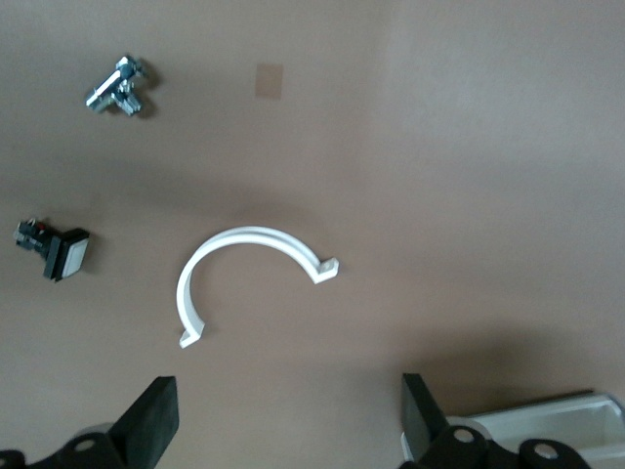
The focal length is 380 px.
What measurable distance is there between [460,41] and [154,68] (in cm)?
27.1

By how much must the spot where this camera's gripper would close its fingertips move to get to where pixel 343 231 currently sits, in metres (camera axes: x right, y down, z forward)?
(0.039, -0.070, 0.234)

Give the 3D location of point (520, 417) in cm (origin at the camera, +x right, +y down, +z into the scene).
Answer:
(26.4, 23.2, 48.5)

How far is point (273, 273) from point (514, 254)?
10.41 inches

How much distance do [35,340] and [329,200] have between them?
0.39m

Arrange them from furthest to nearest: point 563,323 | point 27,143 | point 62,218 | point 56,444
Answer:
1. point 56,444
2. point 563,323
3. point 62,218
4. point 27,143

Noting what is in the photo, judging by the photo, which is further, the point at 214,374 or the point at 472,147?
the point at 214,374

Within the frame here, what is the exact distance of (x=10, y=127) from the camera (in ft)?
1.15

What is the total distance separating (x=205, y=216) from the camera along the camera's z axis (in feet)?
1.28

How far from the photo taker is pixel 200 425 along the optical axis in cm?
50.4

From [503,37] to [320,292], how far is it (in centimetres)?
30.2

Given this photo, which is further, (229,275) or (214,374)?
(214,374)

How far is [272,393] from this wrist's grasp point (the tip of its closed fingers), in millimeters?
351

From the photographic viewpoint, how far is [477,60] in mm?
336

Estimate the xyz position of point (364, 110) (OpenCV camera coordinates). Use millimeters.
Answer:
(46, -119, 352)

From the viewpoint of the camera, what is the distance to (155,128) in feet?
1.16

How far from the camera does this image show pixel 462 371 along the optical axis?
1.560 ft

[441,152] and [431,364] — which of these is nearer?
[441,152]

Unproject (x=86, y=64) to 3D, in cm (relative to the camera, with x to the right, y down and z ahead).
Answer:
(-20.3, -15.4, 33.2)

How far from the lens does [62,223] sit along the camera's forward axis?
1.277 ft

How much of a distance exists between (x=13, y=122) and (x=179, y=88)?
161mm

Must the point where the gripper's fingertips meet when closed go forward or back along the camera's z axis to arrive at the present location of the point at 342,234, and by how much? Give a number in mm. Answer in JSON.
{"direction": "forward", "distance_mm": 235}

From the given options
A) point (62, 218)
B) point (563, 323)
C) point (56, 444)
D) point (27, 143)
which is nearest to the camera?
point (27, 143)

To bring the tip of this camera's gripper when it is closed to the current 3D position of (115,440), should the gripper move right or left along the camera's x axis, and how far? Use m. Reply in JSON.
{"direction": "left", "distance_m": 0.049}

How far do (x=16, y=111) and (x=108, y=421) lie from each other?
391mm

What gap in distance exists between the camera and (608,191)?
0.39m

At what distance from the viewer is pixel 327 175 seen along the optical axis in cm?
37.5
